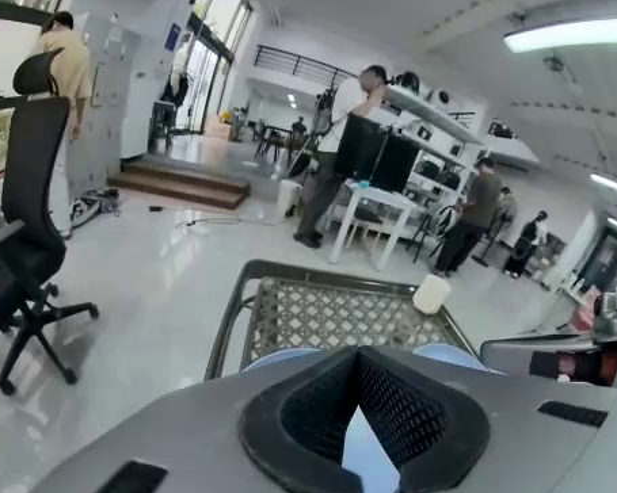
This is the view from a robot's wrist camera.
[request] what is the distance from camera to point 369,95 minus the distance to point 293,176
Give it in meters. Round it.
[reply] -0.4 m
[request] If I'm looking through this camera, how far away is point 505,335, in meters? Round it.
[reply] 1.4 m
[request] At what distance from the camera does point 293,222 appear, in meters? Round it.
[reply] 2.5 m
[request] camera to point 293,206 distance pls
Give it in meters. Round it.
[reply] 2.5 m
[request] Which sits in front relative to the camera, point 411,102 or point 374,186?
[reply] point 374,186
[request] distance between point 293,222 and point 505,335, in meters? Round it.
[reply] 2.7 m
